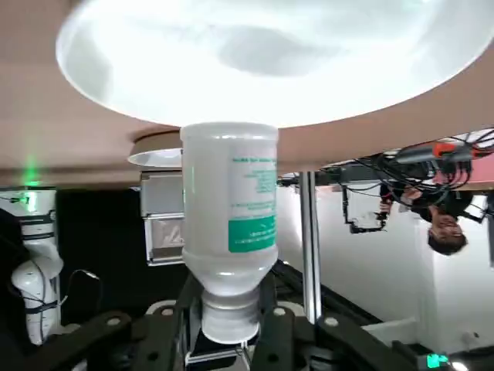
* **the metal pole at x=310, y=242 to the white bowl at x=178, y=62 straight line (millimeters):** 841
